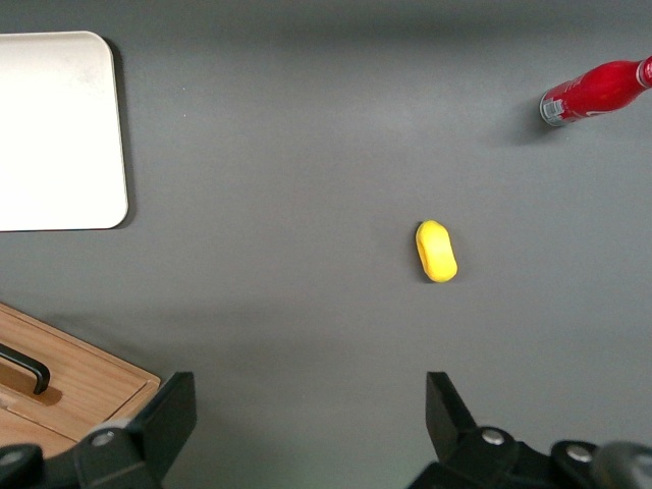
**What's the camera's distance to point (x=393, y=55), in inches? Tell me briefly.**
Around 20.5 inches.

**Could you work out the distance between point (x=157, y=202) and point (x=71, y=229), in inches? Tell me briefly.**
They're about 5.3 inches apart.

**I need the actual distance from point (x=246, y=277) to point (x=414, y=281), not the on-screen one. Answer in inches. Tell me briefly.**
It comes to 9.5 inches.

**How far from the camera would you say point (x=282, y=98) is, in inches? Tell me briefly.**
Close to 21.0 inches.

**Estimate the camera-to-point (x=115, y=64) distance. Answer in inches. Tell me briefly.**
It's 20.9 inches away.

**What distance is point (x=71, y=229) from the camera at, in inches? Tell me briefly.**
I'd say 22.2 inches.

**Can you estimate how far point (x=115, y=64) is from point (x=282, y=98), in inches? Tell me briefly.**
Estimated: 9.2 inches.

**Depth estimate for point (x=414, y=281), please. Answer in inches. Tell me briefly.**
The camera is 22.2 inches from point (x=414, y=281).

